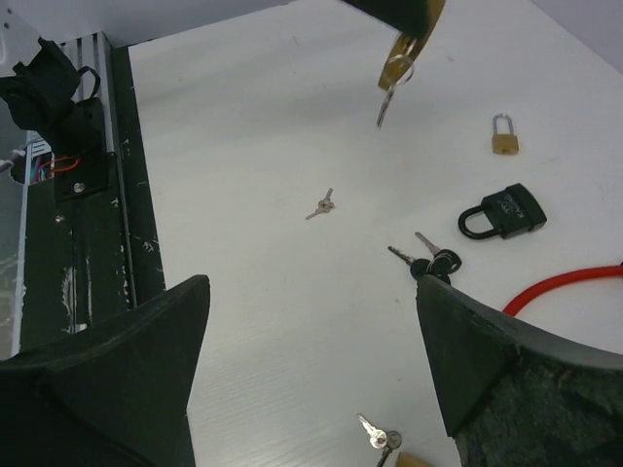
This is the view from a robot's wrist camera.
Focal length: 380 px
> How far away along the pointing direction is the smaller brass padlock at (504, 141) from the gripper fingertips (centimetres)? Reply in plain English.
Moving straight along its axis, the tool tip reaches the level of the smaller brass padlock at (504, 141) after 33.1cm.
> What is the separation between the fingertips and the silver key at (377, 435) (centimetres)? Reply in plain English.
Distance from the claw tips to the silver key at (377, 435) is estimated at 25.7cm.
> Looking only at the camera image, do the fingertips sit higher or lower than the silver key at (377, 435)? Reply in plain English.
The fingertips are higher in the camera image.
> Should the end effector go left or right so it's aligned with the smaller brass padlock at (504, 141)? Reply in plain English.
To center on the smaller brass padlock at (504, 141), the arm must translate right.
